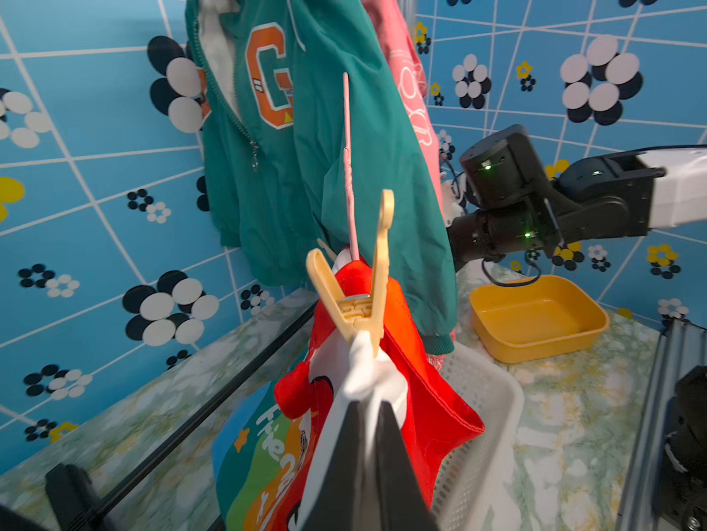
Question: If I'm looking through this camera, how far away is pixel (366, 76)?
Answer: Estimated at 10.6 in.

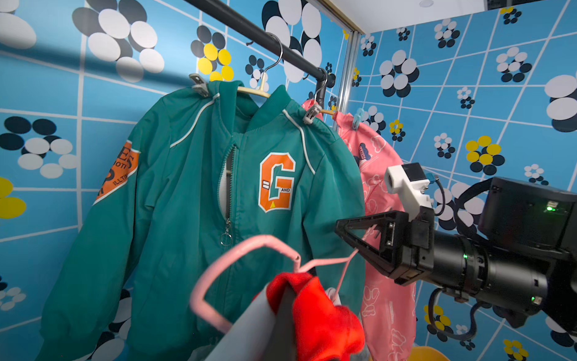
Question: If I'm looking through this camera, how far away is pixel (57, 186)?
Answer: Estimated at 15.3 in.

